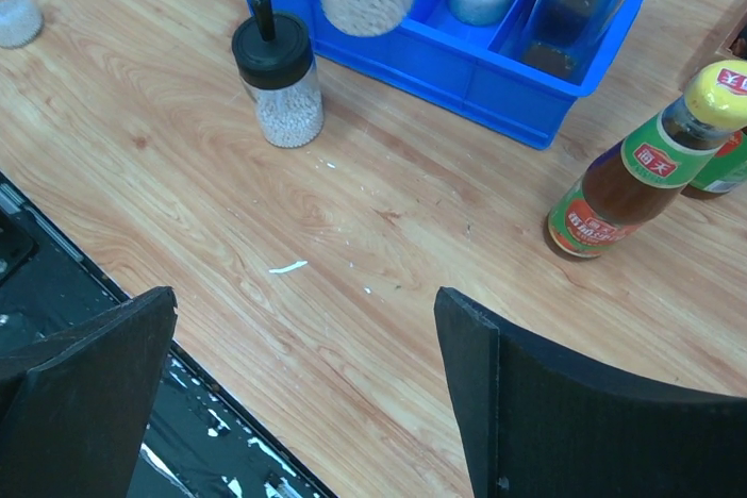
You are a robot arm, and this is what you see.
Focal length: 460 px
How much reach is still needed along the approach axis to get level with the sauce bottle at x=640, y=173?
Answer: Approximately 120 millimeters.
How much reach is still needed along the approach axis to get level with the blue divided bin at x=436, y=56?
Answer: Approximately 292 millimeters.
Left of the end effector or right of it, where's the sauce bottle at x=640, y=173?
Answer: Right, no doubt.
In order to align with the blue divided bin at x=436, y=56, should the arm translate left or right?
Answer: Right, no doubt.
